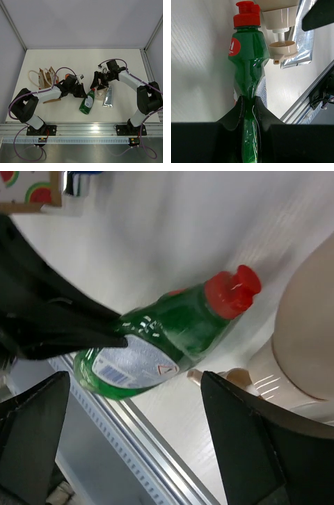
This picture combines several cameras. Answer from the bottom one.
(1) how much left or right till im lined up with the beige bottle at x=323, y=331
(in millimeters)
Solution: Right by 86 mm.
